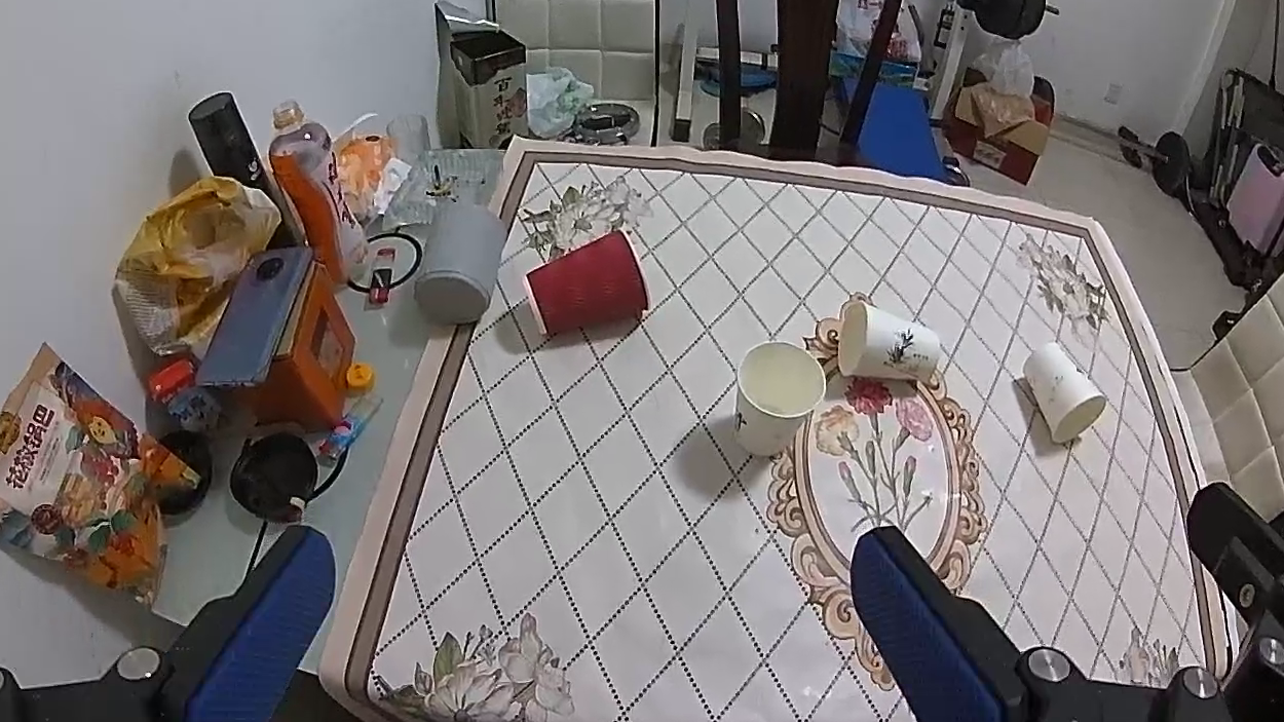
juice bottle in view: yes
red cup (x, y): (587,297)
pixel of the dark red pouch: not found
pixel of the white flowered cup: (888,343)
